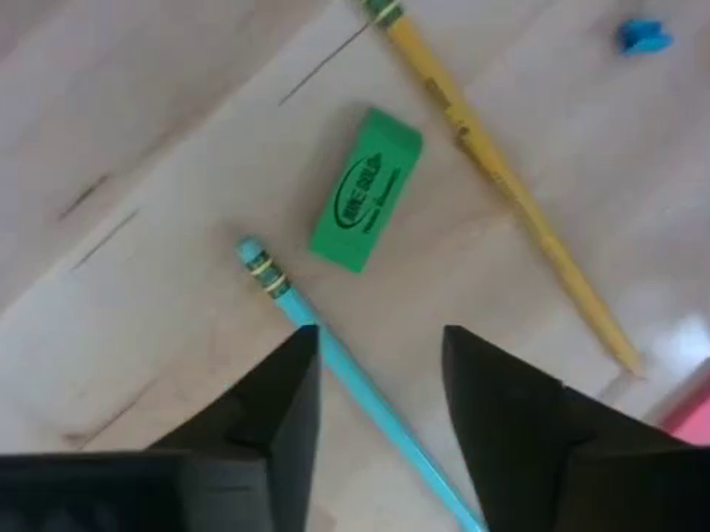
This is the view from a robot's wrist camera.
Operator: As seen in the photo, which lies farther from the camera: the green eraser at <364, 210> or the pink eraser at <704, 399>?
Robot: the pink eraser
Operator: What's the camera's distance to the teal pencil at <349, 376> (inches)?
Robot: 6.5 inches
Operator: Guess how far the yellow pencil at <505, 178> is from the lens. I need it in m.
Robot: 0.164 metres
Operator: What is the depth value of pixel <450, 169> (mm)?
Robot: 161 millimetres
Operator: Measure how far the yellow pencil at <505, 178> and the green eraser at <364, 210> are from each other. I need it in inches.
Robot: 2.0 inches
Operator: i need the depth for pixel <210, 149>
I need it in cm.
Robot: 14.2 centimetres
